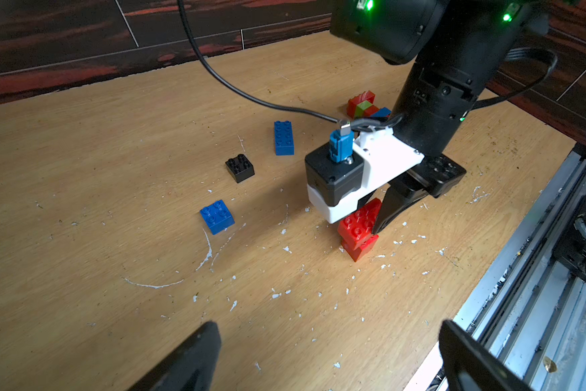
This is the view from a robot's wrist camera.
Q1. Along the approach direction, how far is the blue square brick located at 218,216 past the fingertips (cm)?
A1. About 19.9cm

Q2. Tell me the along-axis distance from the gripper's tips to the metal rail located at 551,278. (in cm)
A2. About 18.7cm

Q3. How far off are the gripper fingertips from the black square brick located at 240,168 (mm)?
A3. About 298mm

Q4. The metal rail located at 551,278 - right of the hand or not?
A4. Yes

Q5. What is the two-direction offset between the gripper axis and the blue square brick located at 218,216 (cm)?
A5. Left 14.0cm, then down 6.4cm

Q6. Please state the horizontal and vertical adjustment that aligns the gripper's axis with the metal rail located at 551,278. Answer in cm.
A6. Right 34.1cm, then down 15.7cm

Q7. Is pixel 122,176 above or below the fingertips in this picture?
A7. Above

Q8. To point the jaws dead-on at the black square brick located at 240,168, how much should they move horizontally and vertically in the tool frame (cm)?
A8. Left 12.7cm, then down 2.4cm

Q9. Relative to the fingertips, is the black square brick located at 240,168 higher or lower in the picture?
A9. Higher

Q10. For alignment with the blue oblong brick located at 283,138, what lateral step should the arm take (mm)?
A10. Left 68mm

